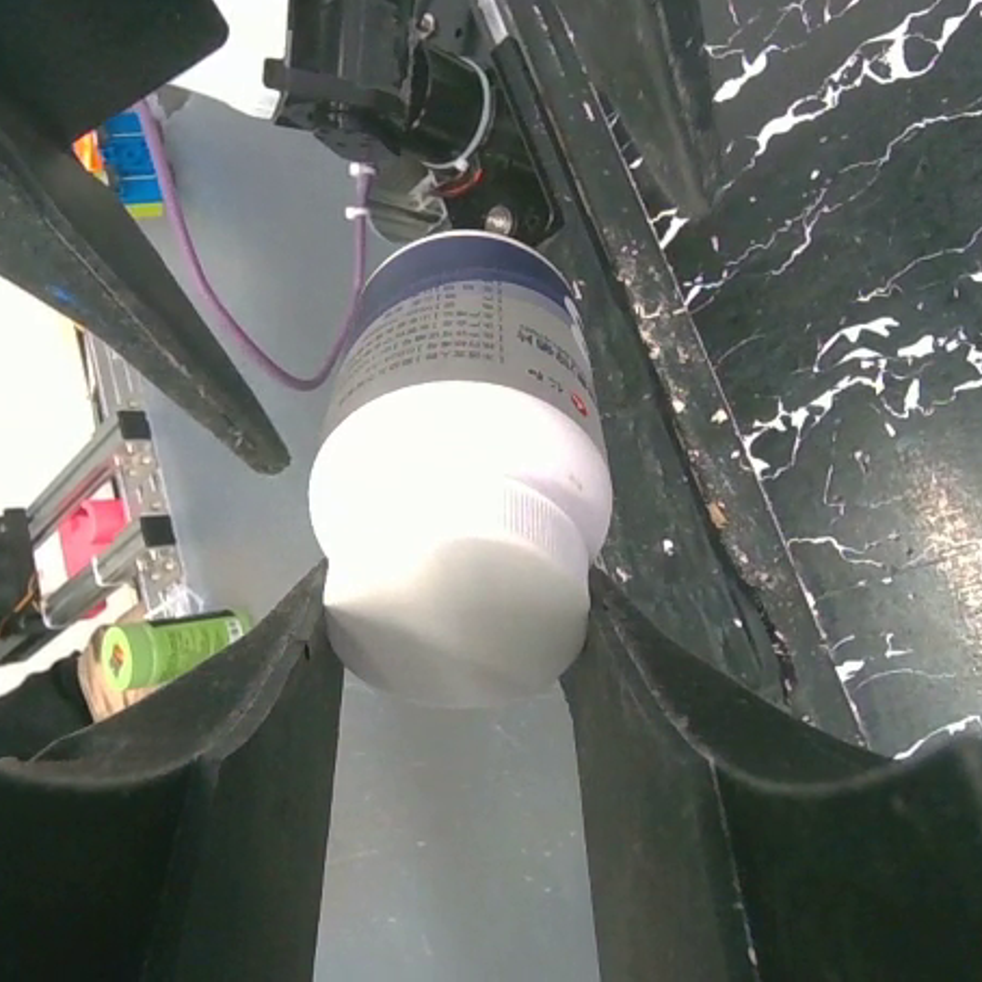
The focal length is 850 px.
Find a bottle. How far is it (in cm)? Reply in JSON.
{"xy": [461, 494], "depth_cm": 11.8}
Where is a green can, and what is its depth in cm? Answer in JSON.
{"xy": [146, 652], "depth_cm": 63.4}
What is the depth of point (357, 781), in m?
0.619
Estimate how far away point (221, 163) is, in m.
0.720
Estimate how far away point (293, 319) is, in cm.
65.4
